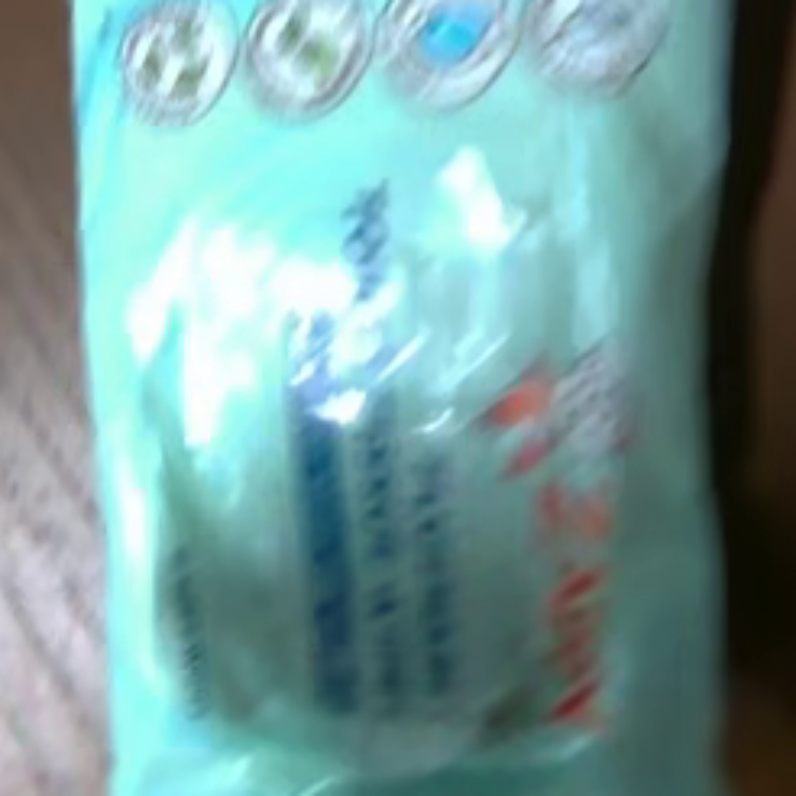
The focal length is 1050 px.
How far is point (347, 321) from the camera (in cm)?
10.8
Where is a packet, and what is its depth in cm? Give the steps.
Pixel: (402, 370)
Edge pixels: (88, 375), (703, 375)
Size in the image = 703 - 88 = 615 px
Physical size ≈ 6.8 cm
Depth = focal length * physical size / size in the image = 1050 * 6.8 / 615 = 11.6 cm
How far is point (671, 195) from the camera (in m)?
0.108
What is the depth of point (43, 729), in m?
0.151
